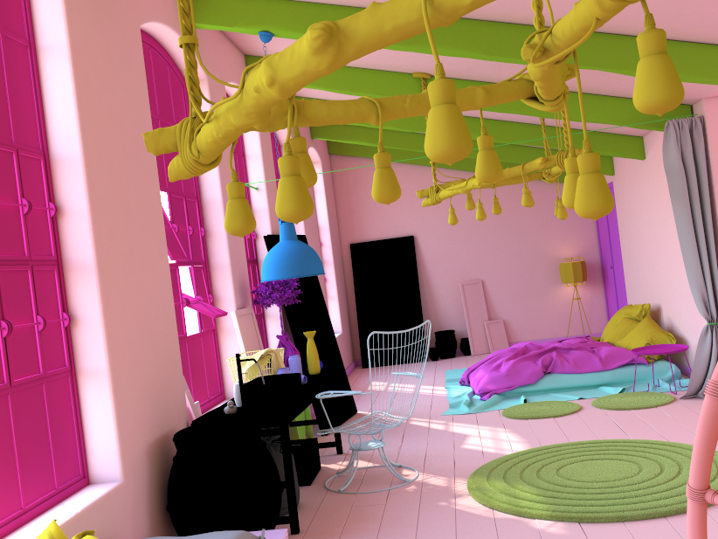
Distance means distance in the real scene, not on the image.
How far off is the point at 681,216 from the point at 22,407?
20.5ft

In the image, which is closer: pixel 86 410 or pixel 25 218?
pixel 25 218

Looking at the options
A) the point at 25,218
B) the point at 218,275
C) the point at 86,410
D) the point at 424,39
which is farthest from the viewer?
the point at 218,275

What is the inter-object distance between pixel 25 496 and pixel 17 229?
1.30 m

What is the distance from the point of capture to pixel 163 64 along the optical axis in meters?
6.35

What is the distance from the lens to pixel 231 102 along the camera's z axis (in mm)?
2152

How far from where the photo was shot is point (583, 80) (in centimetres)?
741

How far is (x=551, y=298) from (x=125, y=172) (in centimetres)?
1006

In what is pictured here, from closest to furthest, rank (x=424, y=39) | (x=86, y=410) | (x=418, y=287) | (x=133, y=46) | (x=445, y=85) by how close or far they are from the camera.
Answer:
(x=445, y=85) < (x=86, y=410) < (x=133, y=46) < (x=424, y=39) < (x=418, y=287)

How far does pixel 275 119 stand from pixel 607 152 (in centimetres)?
806

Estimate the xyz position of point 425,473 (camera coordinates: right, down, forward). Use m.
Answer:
(0.54, 1.64, 6.22)

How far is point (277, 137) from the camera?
34.2 feet

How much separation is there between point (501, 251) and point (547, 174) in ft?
20.7

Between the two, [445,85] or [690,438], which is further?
[690,438]

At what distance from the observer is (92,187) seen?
4.26m

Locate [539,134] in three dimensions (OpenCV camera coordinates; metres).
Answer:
(2.31, -1.72, 9.90)

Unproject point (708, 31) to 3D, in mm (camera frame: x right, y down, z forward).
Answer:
(2501, -1705, 5535)

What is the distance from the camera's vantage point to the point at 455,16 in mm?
1637

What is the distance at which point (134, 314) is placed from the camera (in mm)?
4608

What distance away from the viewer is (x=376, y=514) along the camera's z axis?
5.33m

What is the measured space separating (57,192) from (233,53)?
400 centimetres

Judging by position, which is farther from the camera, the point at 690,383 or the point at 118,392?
the point at 690,383

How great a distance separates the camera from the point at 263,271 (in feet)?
20.2
